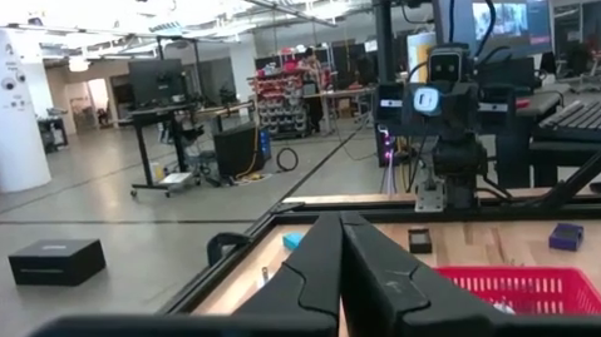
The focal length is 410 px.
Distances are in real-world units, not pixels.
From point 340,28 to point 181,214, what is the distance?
10.063 feet

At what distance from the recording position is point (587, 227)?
0.634 meters

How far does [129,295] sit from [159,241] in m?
0.745

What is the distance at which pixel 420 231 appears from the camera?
69.4cm

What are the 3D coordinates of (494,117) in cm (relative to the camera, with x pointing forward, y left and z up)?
(53.7, -26.0, 6.9)

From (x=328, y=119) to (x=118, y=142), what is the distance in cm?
306.2

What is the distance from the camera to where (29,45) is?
506.9 centimetres

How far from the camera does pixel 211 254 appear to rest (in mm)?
734

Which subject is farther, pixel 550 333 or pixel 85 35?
pixel 85 35

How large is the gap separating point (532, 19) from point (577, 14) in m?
4.155

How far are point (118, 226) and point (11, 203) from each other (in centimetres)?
194.5

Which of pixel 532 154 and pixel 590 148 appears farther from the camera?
pixel 532 154

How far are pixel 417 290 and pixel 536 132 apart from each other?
1048 millimetres

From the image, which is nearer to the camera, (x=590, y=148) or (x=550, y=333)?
(x=550, y=333)

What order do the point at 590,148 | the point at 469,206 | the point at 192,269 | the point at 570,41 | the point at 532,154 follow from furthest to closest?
the point at 570,41
the point at 192,269
the point at 532,154
the point at 590,148
the point at 469,206

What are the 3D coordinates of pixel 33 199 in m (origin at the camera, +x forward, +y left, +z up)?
(4.732, 3.121, -0.364)

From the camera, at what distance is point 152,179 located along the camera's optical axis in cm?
439.2

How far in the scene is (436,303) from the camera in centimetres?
6.1

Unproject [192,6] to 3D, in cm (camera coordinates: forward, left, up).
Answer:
(504.0, 135.7, 203.8)

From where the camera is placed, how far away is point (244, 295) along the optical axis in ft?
1.928

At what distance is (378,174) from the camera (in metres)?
3.672

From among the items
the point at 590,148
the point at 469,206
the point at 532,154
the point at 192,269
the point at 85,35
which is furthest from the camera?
the point at 85,35

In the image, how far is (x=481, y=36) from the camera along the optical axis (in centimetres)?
106.5
